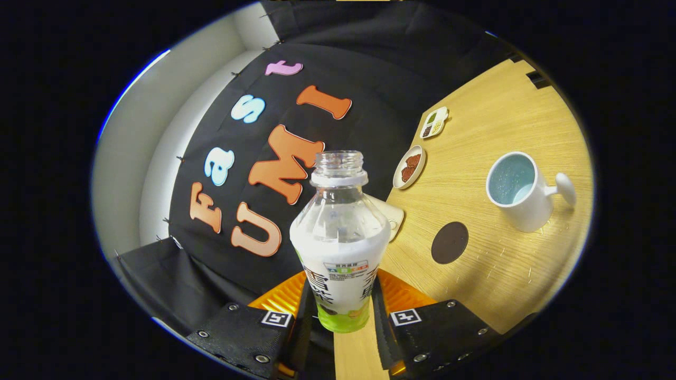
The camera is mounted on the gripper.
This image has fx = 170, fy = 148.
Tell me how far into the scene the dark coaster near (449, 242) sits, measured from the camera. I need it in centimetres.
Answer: 29.7 centimetres
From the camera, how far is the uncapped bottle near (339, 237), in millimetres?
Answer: 82 millimetres
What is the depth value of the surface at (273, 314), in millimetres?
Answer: 68 millimetres
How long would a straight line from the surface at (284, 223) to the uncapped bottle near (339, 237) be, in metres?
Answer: 0.766 metres
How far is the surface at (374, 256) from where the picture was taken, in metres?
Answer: 0.088 metres
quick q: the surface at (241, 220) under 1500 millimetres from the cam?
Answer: Yes
